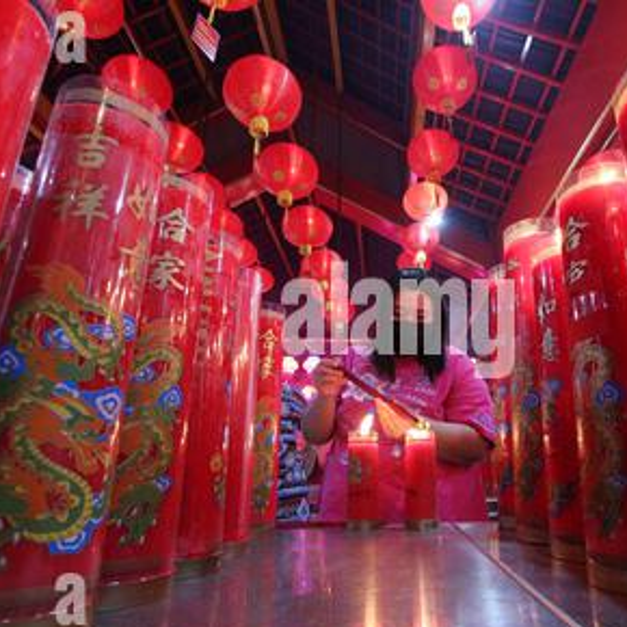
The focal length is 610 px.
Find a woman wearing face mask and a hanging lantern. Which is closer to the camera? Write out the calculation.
Woman wearing face mask: pixel (418, 392), depth ≈ 170.1 cm
Hanging lantern: pixel (262, 96), depth ≈ 215.5 cm
Depths: 170.1 < 215.5
Answer: woman wearing face mask
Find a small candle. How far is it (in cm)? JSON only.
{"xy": [364, 476], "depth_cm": 114.4}
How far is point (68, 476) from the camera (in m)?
0.501
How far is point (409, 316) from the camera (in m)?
1.611
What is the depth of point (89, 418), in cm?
51.5
